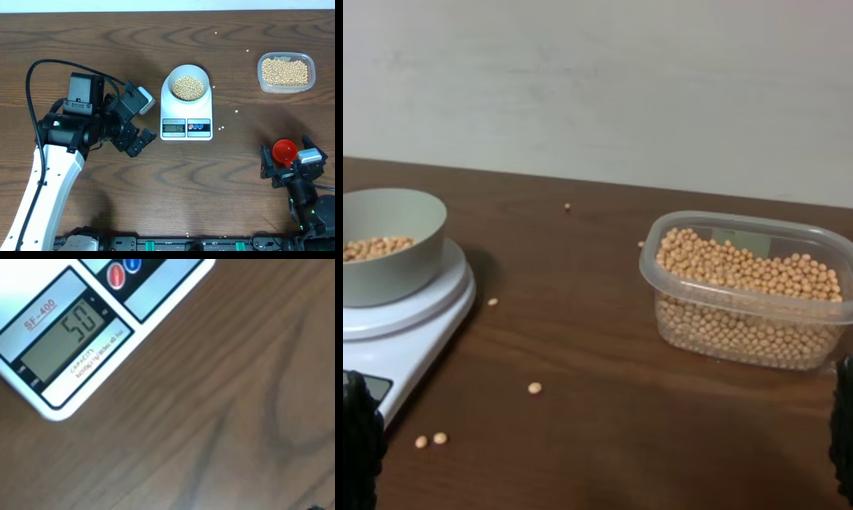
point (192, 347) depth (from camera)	317 mm
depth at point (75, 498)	281 mm
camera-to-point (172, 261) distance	304 mm
